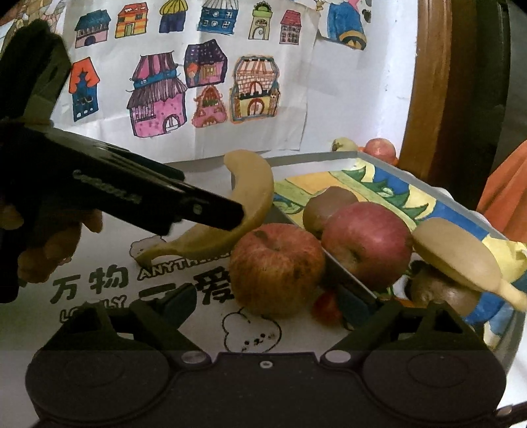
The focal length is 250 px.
(1) From this view, does the red apple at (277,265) appear narrower than 1 inch?
Solution: No.
(2) which way does the kiwi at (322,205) need to move to get to the banana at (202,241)? left or right?
Solution: left
(3) Does the red apple lie closer to the camera than the kiwi, or farther from it?
Solution: closer
(4) Which 3D move takes the banana at (202,241) to the red apple at (277,265), stated as camera left/right, up/down and forward/back distances? Answer in inches. No need to be exact. Count right and down and forward as positive.
Solution: [+2, +0, -2]
